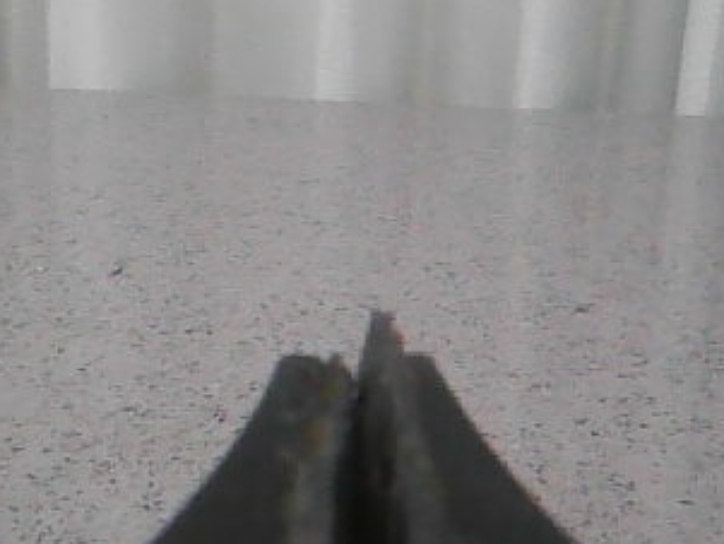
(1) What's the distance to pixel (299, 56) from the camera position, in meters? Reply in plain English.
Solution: From where the picture was taken, pixel (299, 56) is about 0.767 m away.
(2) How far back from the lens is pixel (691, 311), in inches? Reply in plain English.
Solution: Relative to the camera, pixel (691, 311) sits at a depth of 18.0 in.
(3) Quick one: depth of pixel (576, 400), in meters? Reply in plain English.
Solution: The z-distance from the camera to pixel (576, 400) is 0.383 m.
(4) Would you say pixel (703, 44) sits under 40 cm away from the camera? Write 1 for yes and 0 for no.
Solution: 0
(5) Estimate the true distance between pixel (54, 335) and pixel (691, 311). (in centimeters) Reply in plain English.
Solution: A string stretched from pixel (54, 335) to pixel (691, 311) would measure 23.8 cm.
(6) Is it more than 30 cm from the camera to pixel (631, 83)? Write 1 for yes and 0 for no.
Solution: 1
